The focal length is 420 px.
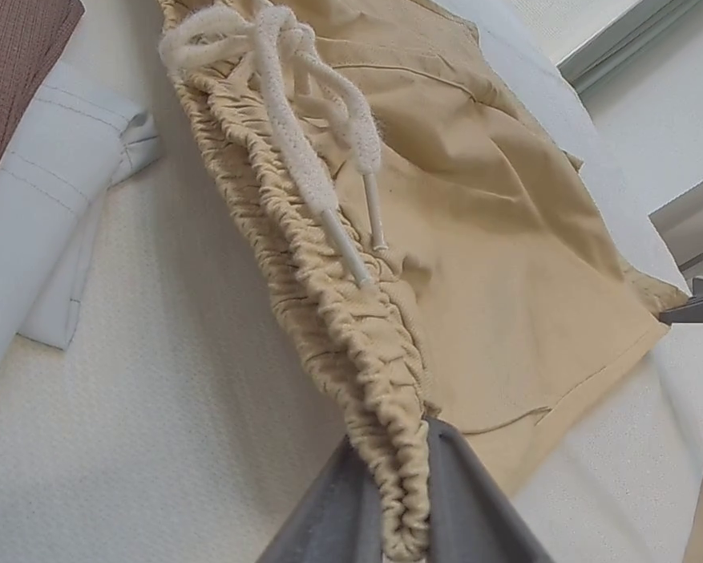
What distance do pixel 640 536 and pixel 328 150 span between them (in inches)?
12.96

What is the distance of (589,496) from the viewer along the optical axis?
0.217m

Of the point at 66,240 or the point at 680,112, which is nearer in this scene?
the point at 66,240

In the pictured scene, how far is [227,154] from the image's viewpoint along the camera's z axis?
102 millimetres

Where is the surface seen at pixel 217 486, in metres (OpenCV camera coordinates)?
(-0.037, 0.057, 0.111)

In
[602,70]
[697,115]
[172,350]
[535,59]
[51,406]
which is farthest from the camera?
[602,70]

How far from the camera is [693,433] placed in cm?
41.7

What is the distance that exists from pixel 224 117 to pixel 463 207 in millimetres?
151

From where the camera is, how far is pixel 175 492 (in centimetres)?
10.3

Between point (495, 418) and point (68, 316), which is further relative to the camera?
point (495, 418)

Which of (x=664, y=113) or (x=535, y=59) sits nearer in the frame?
(x=535, y=59)

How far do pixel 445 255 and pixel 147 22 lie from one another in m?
0.176

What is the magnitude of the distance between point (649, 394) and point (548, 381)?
0.802 ft

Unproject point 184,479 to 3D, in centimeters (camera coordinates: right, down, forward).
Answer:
(-4.5, 5.4, 10.6)

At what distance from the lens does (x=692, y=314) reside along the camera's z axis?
0.345 meters

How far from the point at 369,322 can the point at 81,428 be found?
7.8 centimetres

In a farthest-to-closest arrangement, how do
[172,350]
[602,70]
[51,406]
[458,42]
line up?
[602,70], [458,42], [172,350], [51,406]

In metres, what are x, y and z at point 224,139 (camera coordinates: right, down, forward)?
(-0.033, -0.036, 0.102)

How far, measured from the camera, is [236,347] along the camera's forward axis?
132mm

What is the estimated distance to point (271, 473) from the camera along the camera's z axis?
0.122m

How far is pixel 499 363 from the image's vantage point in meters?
0.190

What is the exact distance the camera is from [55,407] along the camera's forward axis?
0.306 feet

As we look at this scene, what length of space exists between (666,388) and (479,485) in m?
0.480
